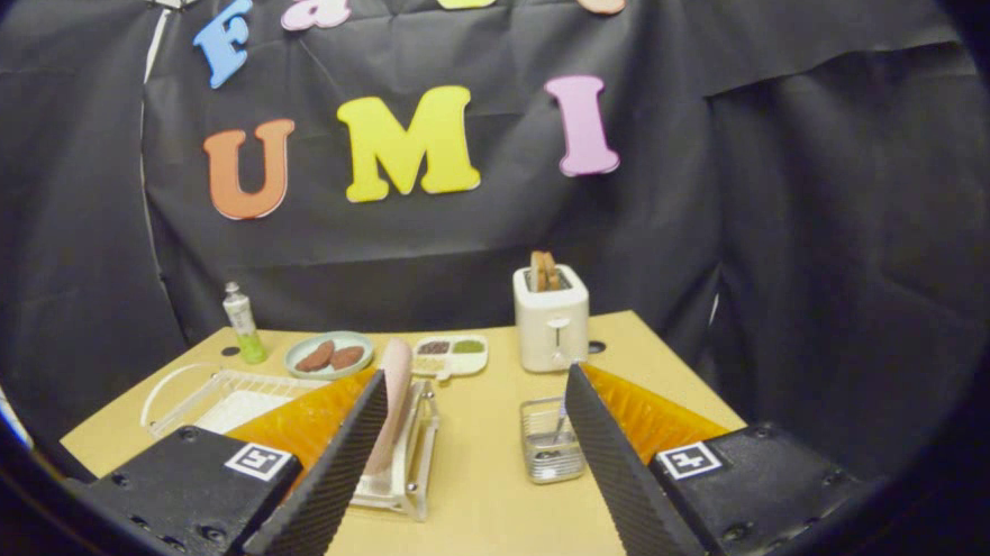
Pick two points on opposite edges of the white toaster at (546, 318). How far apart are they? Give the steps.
True span ≈ 12.5 cm
Endpoints: (516, 321), (588, 315)
Apparent span = √((588 - 516)² + (321 - 315)²) = 72 px
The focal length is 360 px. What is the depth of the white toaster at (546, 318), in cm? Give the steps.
Depth = focal length · true span / apparent span = 360 · 12.5 / 72 = 62.5 cm
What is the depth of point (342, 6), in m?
0.810
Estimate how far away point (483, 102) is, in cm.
87.3
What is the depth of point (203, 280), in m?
0.865
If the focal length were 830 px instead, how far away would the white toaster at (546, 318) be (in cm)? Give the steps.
Depth = focal length · true span / apparent span = 830 · 12.5 / 72 = 144.1 cm
